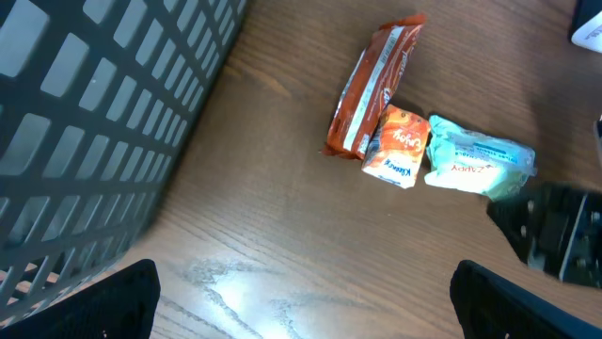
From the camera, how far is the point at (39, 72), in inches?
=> 4.5 inches, roughly.
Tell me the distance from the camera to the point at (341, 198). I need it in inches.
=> Maybe 13.2 inches.
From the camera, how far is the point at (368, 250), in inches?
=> 13.0 inches or so.
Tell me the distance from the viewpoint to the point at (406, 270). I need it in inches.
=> Depth: 12.9 inches.
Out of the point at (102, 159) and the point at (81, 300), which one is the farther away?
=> The point at (102, 159) is further away.
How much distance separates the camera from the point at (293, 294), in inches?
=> 12.8 inches.
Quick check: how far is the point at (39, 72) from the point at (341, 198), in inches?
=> Close to 10.6 inches.
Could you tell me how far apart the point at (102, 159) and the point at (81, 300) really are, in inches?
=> Just about 5.3 inches.
